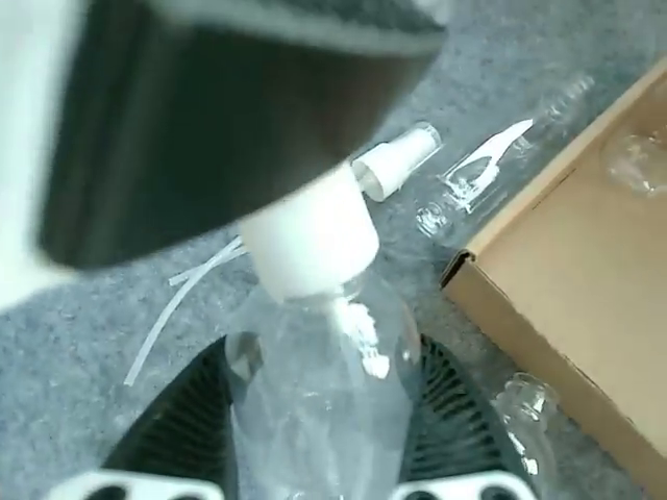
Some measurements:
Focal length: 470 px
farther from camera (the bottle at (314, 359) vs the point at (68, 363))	the point at (68, 363)
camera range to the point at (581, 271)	0.218 meters
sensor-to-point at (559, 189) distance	0.234 meters
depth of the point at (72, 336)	0.192 meters
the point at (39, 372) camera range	0.186 meters
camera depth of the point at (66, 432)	0.178 meters
